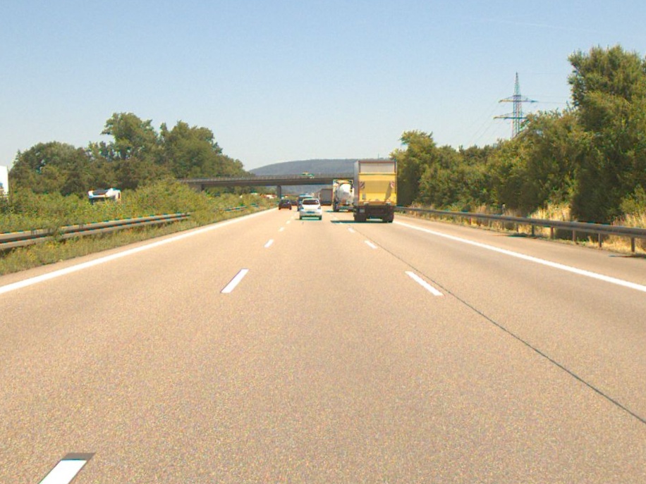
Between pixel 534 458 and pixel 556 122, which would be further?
pixel 556 122

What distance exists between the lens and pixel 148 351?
11394mm

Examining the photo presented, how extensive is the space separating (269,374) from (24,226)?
1702cm

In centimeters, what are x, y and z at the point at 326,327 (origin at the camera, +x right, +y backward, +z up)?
(4, -1367, -97)

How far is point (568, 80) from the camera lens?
5008 centimetres

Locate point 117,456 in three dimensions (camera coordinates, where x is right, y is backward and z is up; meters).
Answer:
(-1.22, -6.84, -1.22)

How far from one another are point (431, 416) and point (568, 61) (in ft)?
145

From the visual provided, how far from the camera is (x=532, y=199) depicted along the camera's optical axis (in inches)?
2571

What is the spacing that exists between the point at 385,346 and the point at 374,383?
248 cm

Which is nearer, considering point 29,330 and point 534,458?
point 534,458

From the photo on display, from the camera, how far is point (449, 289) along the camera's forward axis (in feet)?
64.2

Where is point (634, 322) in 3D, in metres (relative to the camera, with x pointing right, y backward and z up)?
(3.94, -14.43, -0.97)

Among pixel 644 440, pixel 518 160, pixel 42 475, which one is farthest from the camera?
pixel 518 160

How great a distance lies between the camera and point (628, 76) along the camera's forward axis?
48.8 metres

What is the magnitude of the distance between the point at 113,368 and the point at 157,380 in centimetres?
81

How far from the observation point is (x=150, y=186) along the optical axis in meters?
60.8

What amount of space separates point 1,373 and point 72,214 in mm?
25739

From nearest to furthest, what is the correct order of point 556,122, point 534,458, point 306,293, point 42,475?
point 42,475
point 534,458
point 306,293
point 556,122

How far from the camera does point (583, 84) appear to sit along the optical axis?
49649 mm

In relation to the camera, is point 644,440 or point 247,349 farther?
point 247,349

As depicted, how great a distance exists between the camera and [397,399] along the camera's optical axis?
884cm

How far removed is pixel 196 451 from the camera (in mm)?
6914

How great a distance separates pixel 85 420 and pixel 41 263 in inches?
701
